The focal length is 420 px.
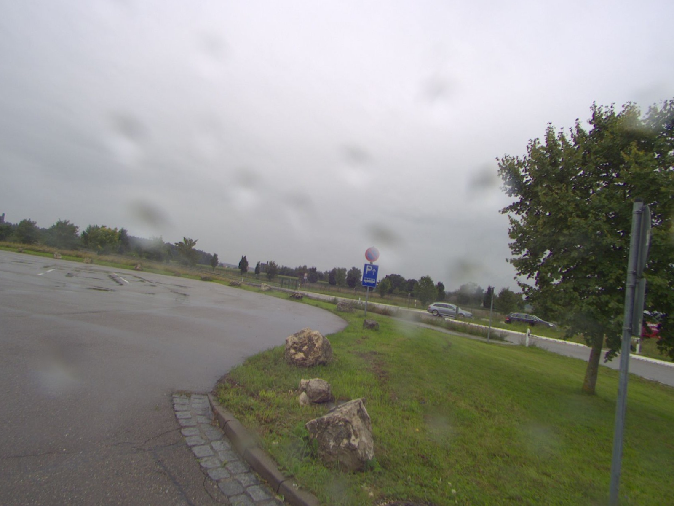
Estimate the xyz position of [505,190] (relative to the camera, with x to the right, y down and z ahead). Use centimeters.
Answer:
(351, -125, 894)

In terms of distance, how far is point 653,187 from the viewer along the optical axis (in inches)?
285

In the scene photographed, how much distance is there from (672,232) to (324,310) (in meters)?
13.2

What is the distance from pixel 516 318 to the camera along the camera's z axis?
39397 mm

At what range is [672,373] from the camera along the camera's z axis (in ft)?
64.5

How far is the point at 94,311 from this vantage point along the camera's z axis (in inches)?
342

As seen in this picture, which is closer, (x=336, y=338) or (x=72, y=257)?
(x=336, y=338)

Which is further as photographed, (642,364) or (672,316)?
(642,364)

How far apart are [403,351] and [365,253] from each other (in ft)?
29.7

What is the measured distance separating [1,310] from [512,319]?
133ft

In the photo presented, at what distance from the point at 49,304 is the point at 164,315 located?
2.43 m

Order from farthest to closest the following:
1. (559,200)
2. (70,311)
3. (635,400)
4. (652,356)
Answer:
1. (652,356)
2. (635,400)
3. (70,311)
4. (559,200)

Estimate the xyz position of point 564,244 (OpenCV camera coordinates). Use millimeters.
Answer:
(4046, -143, 7674)

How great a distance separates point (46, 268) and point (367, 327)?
20703mm

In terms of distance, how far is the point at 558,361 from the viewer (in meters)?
17.8

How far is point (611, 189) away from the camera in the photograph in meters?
8.99

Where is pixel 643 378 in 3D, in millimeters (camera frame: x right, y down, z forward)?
(11617, 4615, 16381)

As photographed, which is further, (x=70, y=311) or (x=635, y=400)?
(x=635, y=400)

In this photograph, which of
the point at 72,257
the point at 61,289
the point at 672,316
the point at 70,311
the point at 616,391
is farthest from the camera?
the point at 72,257

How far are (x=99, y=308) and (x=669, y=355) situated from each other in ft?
37.6

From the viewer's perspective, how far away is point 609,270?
743 centimetres

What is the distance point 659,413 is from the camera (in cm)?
850

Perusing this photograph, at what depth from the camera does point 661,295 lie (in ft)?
23.1
